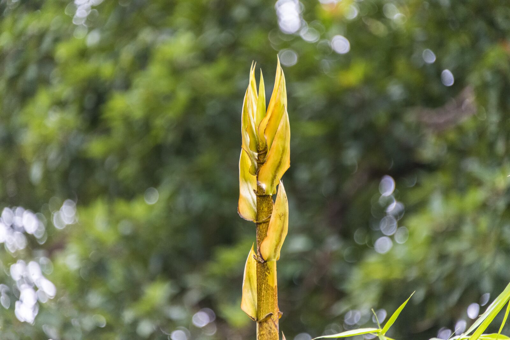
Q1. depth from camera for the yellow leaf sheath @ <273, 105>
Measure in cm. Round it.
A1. 117 cm

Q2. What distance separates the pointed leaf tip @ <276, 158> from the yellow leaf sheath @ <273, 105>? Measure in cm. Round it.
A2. 8 cm

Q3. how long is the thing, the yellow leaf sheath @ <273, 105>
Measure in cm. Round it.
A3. 14 cm

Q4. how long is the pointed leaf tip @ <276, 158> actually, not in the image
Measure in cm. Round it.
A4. 13 cm

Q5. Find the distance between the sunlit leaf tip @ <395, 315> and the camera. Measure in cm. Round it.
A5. 123 cm

